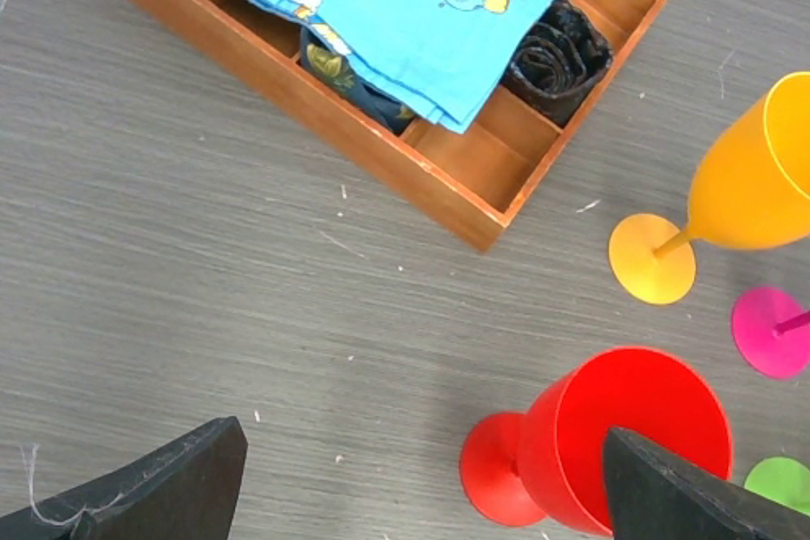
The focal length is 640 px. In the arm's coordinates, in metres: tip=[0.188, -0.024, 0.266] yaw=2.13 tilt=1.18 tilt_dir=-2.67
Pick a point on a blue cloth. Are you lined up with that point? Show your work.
Blue cloth: pixel (433, 36)
Where the gripper would land if lowered vertically: (331, 507)
Error right in the picture ≈ 0.043 m
Error up in the picture ≈ 0.294 m
Picture right, in the arm's axes = (cos(yaw), sin(yaw)) = (cos(2.13), sin(2.13)) = (-0.531, 0.848)
Picture up, in the arm's axes = (-sin(yaw), cos(yaw)) = (-0.848, -0.531)
Move = error right × picture right + error up × picture up = 0.043 × (-0.531, 0.848) + 0.294 × (-0.848, -0.531) = (-0.272, -0.120) m
New position = tip + move = (0.188, -0.024) + (-0.272, -0.120) = (-0.084, -0.144) m
Length of the move = √((-0.272)² + (-0.120)²) = 0.297 m
Lined up (within 0.02 m)? 0.297 ≥ 0.02, so no
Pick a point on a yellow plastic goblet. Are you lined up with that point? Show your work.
Yellow plastic goblet: pixel (781, 199)
Where the gripper would land if lowered vertically: (331, 507)
Error right in the picture ≈ 0.214 m
Error up in the picture ≈ 0.154 m
Picture right, in the arm's axes = (cos(yaw), sin(yaw)) = (cos(2.13), sin(2.13)) = (-0.531, 0.848)
Picture up, in the arm's axes = (-sin(yaw), cos(yaw)) = (-0.848, -0.531)
Move = error right × picture right + error up × picture up = 0.214 × (-0.531, 0.848) + 0.154 × (-0.848, -0.531) = (-0.244, 0.100) m
New position = tip + move = (0.188, -0.024) + (-0.244, 0.100) = (-0.056, 0.076) m
Length of the move = √((-0.244)² + 0.100²) = 0.264 m
Lined up (within 0.02 m)? 0.264 ≥ 0.02, so no
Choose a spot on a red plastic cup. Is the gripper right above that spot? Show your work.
Red plastic cup: pixel (531, 467)
Where the gripper would land if lowered vertically: (331, 507)
Error right in the picture ≈ 0.080 m
Error up in the picture ≈ 0.013 m
Picture right, in the arm's axes = (cos(yaw), sin(yaw)) = (cos(2.13), sin(2.13)) = (-0.531, 0.848)
Picture up, in the arm's axes = (-sin(yaw), cos(yaw)) = (-0.848, -0.531)
Move = error right × picture right + error up × picture up = 0.080 × (-0.531, 0.848) + 0.013 × (-0.848, -0.531) = (-0.054, 0.061) m
New position = tip + move = (0.188, -0.024) + (-0.054, 0.061) = (0.134, 0.037) m
Length of the move = √((-0.054)² + 0.061²) = 0.081 m
Lined up (within 0.02 m)? 0.081 ≥ 0.02, so no
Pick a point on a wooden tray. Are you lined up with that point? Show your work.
Wooden tray: pixel (469, 198)
Where the gripper would land if lowered vertically: (331, 507)
Error right in the picture ≈ 0.074 m
Error up in the picture ≈ 0.193 m
Picture right, in the arm's axes = (cos(yaw), sin(yaw)) = (cos(2.13), sin(2.13)) = (-0.531, 0.848)
Picture up, in the arm's axes = (-sin(yaw), cos(yaw)) = (-0.848, -0.531)
Move = error right × picture right + error up × picture up = 0.074 × (-0.531, 0.848) + 0.193 × (-0.848, -0.531) = (-0.203, -0.040) m
New position = tip + move = (0.188, -0.024) + (-0.203, -0.040) = (-0.015, -0.064) m
Length of the move = √((-0.203)² + (-0.040)²) = 0.207 m
Lined up (within 0.02 m)? 0.207 ≥ 0.02, so no
